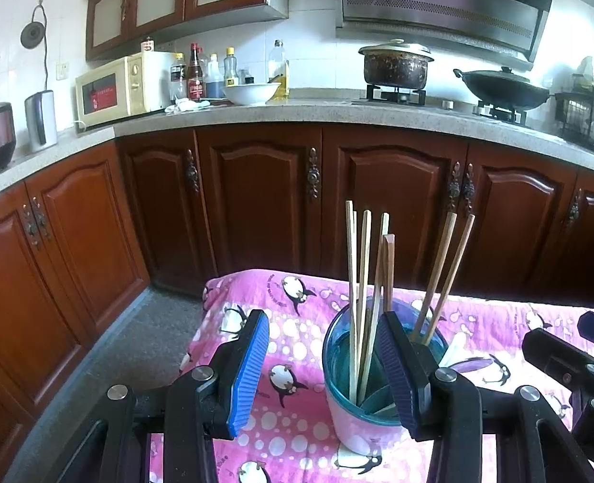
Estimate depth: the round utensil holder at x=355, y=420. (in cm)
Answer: 20.0
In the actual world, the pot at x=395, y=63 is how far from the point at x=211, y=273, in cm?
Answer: 98.3
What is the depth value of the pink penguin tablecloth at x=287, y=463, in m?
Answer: 0.245
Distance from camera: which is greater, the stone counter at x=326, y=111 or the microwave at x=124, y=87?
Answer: microwave
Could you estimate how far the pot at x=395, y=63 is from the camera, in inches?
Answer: 29.3
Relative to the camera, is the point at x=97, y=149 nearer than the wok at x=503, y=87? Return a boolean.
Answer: false
